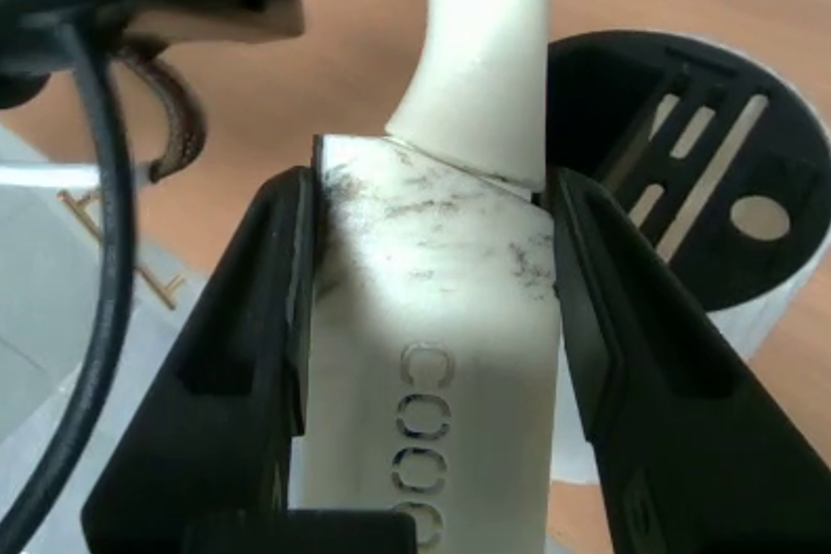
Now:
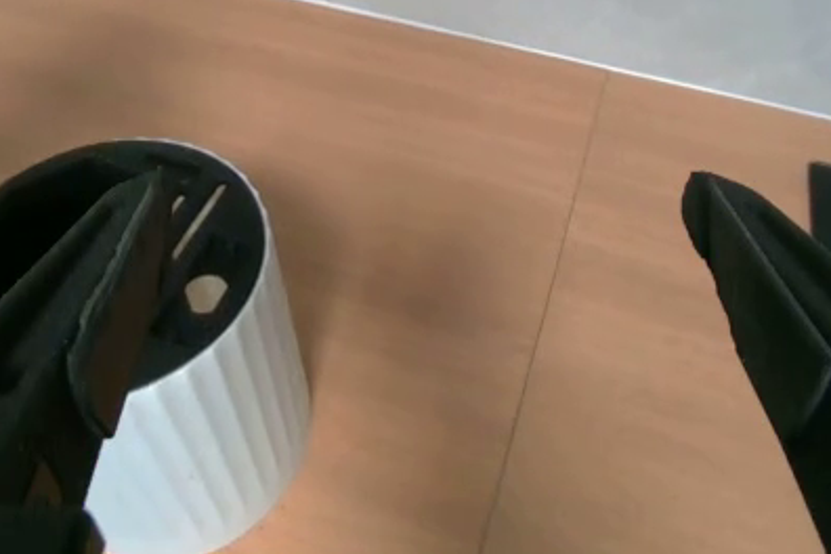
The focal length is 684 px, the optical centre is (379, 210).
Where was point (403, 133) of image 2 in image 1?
[830, 63]
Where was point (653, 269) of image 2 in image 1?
out of view
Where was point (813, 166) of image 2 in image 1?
out of view
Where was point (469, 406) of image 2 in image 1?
out of view
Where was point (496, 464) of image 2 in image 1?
out of view
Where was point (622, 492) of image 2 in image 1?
out of view
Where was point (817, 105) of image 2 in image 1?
out of view
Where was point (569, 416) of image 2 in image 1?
out of view
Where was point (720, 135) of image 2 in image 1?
out of view
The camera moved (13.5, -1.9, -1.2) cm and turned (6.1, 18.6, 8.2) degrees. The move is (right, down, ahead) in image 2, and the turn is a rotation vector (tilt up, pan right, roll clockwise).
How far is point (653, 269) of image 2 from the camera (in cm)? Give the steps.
Match in image 1: out of view, so can't triangulate
Estimated depth ≈ 57.0 cm
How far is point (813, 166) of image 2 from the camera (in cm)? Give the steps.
Match in image 1: out of view, so can't triangulate
Estimated depth ≈ 60.3 cm
